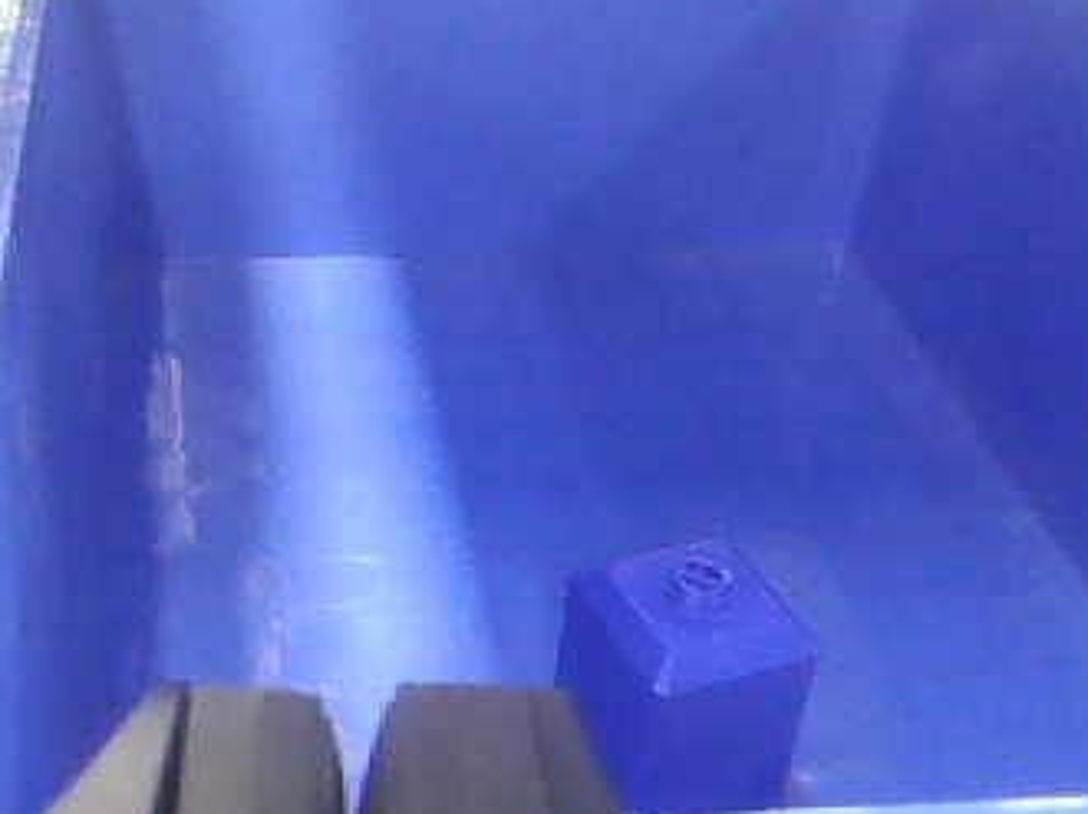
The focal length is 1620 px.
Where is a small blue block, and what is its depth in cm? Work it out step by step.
Pixel: (684, 670)
Opposite edges: (562, 686), (812, 667)
Size in pixels = sqrt((812 - 562)^2 + (686 - 667)^2) = 251 px
Actual size ≈ 6.1 cm
Depth = focal length * actual size / size in pixels = 1620 * 6.1 / 251 = 39.4 cm
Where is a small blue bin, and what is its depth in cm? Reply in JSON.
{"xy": [456, 219], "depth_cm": 66.6}
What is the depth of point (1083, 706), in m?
0.47
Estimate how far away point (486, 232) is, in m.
0.67
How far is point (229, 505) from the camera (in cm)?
54.0
